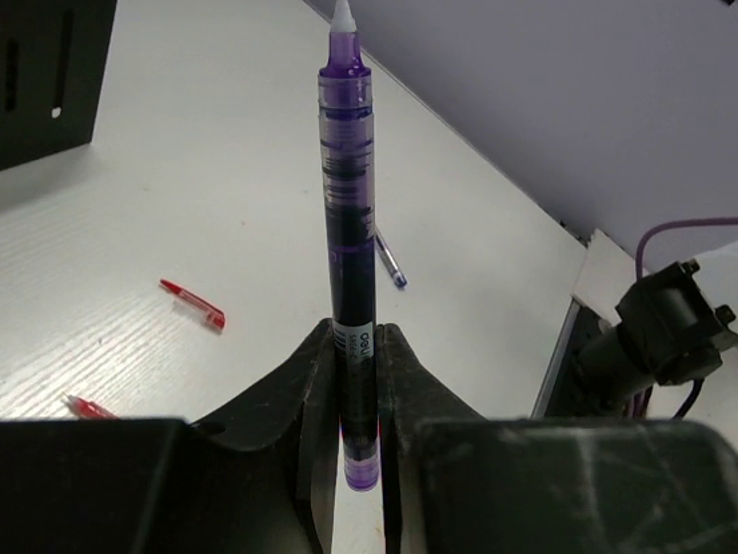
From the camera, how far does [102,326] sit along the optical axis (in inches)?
12.25

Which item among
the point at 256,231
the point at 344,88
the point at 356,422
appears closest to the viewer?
the point at 344,88

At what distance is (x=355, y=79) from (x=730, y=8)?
0.664 metres

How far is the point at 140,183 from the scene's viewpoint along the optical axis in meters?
0.389

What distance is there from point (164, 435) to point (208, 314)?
32.5 cm

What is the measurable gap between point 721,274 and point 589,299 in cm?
21.5

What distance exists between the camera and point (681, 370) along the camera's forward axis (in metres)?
0.417

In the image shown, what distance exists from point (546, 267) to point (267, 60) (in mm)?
397

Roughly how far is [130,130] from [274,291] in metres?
0.176

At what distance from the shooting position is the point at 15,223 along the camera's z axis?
12.70 inches

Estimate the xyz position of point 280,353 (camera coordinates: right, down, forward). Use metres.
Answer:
(-0.061, 0.052, 0.362)

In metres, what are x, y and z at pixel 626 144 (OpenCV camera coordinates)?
(0.335, -0.172, 0.667)

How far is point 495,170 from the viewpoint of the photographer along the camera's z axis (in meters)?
0.700

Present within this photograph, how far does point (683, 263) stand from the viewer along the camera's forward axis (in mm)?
418

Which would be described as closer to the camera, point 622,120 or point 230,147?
point 230,147

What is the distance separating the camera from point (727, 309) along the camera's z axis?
38.8cm

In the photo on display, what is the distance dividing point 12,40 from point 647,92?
0.646 meters

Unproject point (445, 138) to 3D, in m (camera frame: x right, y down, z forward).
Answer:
(0.099, -0.181, 0.679)

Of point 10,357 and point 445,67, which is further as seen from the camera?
point 445,67

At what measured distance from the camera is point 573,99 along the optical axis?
67.2cm

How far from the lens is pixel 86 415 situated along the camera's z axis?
0.276 meters

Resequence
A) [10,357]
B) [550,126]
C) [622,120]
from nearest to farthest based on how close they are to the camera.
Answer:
1. [10,357]
2. [622,120]
3. [550,126]

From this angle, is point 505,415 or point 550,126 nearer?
point 505,415
